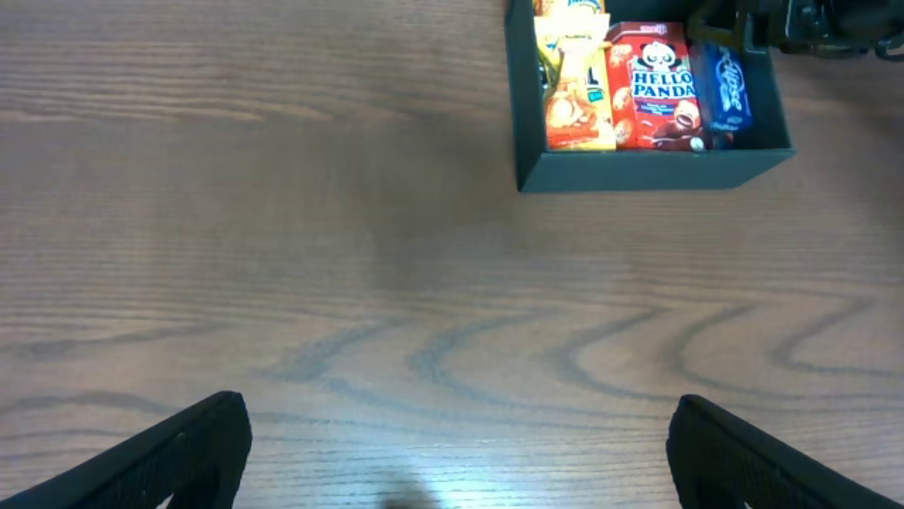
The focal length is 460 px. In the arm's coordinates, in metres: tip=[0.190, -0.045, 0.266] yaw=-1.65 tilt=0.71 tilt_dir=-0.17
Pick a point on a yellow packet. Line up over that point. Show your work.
Yellow packet: pixel (572, 44)
Spot straight below the gripper: (424, 383)
Error right in the image ~ 0.112 m
Error up in the image ~ 0.263 m
Image right, in the arm's axes = (cos(yaw), sin(yaw)) = (cos(-1.65), sin(-1.65)) = (-0.079, -0.997)
Image up, in the arm's axes = (-sin(yaw), cos(yaw)) = (0.997, -0.079)
Move = error right * image right + error up * image up = 0.112 * (-0.079, -0.997) + 0.263 * (0.997, -0.079) = (0.253, -0.132) m
Target = tip + move = (0.190, -0.045) + (0.253, -0.132) = (0.443, -0.177) m
Length of the move = sqrt(0.253**2 + (-0.132)**2) = 0.285 m
Lined up before the move (within 0.02 m)? 0.285 >= 0.02, so no
